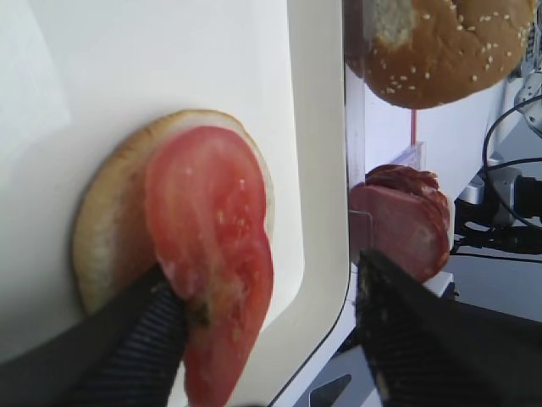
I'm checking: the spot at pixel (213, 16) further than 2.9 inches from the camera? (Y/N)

Y

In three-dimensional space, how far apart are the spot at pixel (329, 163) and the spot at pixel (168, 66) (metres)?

0.099 metres

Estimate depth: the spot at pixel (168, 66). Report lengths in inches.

5.6 inches

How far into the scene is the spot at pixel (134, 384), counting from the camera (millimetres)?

75 millimetres

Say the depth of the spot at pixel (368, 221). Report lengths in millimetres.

230 millimetres

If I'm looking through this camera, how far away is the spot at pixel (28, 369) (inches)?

2.5 inches

